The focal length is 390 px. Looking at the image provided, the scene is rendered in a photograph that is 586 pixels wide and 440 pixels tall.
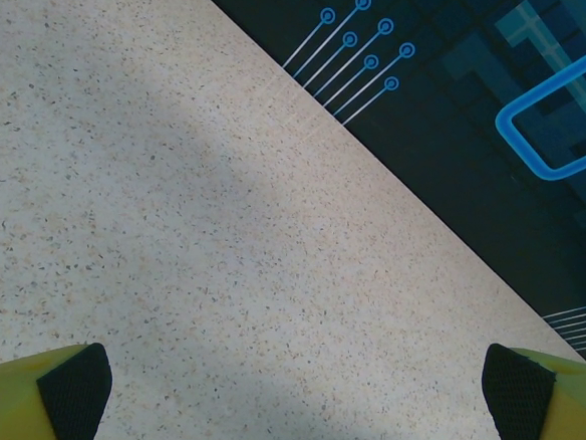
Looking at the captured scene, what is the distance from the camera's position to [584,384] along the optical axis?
0.072m

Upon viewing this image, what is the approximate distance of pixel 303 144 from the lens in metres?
0.466

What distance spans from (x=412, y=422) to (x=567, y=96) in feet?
1.284

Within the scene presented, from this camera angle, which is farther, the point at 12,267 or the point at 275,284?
the point at 275,284

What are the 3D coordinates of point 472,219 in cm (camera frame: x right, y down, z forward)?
(26.9, -0.1, 58.7)

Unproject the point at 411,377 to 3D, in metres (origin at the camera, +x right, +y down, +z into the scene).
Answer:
(0.127, 0.167, 0.414)

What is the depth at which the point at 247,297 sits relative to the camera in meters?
0.330

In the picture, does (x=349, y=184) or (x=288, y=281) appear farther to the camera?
(x=349, y=184)

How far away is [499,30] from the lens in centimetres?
41.2

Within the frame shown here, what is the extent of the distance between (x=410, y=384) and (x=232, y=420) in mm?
215

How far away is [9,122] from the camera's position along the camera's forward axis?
0.270m

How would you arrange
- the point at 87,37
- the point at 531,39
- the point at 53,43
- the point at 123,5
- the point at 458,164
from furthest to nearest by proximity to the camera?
the point at 458,164
the point at 531,39
the point at 123,5
the point at 87,37
the point at 53,43

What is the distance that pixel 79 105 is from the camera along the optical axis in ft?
1.011

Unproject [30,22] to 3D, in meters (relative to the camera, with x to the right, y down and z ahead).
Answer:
(-0.212, -0.159, 0.312)

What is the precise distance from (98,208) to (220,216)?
0.331 feet

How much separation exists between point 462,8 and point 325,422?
1.402 feet

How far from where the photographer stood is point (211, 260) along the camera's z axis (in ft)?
1.060

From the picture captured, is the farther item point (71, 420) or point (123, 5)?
point (123, 5)

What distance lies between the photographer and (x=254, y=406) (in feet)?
0.963

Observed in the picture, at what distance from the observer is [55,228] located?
260 millimetres

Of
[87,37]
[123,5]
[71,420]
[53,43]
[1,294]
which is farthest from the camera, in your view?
[123,5]

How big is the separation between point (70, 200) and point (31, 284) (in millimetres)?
65

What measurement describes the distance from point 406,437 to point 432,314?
158mm
